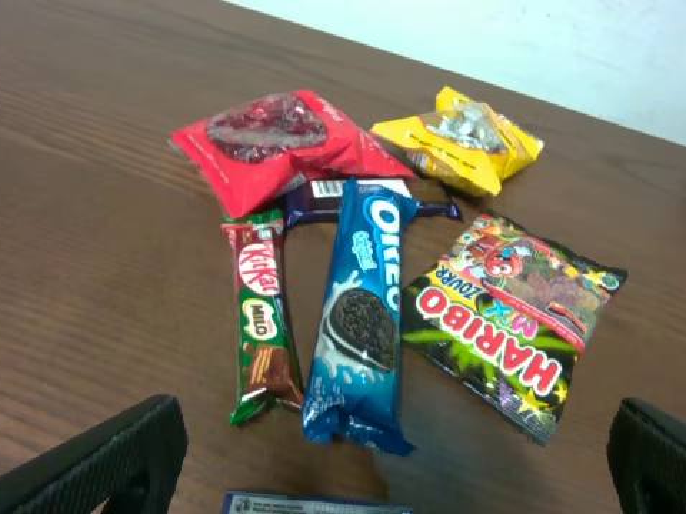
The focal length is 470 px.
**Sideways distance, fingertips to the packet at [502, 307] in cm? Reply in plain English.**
The lateral shift required before the jaws line up with the packet at [502, 307] is 6.9 cm to the right.

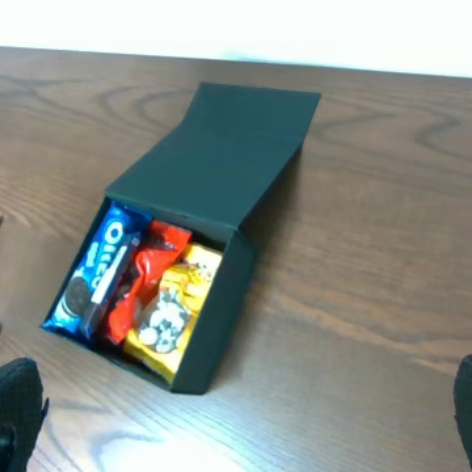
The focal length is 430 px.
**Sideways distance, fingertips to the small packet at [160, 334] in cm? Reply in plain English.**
The lateral shift required before the jaws line up with the small packet at [160, 334] is 9.5 cm to the left.

